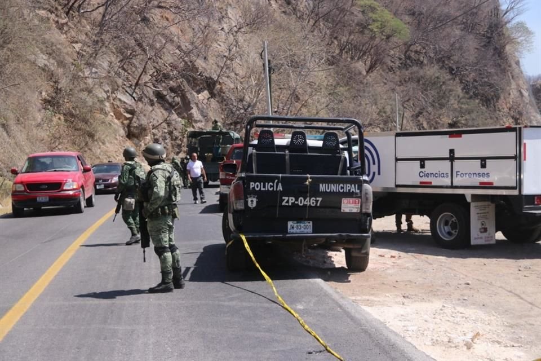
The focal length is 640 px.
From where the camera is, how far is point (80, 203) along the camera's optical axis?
1838 cm

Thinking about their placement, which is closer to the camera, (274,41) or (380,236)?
(380,236)

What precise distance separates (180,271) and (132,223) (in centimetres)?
403

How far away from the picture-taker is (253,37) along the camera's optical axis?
53.3 meters

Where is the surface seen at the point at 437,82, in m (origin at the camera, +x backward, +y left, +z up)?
(-68.81, -17.91, 10.54)

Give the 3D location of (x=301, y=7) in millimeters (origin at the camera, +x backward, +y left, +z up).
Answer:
(-66188, -3225, 17867)

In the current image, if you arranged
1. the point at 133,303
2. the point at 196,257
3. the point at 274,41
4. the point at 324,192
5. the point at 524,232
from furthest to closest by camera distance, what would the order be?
1. the point at 274,41
2. the point at 524,232
3. the point at 196,257
4. the point at 324,192
5. the point at 133,303

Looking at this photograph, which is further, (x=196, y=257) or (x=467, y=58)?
(x=467, y=58)

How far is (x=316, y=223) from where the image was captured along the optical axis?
8.60 metres

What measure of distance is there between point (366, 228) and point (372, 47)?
203 feet

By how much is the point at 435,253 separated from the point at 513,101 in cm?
7009

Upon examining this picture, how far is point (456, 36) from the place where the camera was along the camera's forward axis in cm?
7400

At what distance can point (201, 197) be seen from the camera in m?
21.0

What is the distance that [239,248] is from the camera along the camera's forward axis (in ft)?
28.9

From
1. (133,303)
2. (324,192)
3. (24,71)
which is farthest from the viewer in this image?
(24,71)

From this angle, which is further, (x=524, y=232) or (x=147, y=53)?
(x=147, y=53)

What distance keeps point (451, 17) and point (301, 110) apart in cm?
3341

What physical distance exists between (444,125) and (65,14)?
40.6 m

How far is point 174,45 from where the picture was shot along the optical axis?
155 feet

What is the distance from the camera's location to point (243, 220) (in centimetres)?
845

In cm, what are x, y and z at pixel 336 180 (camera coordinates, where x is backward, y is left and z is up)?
(-847, -87, 0)

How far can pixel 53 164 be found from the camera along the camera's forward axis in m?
19.3

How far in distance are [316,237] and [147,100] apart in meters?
36.9
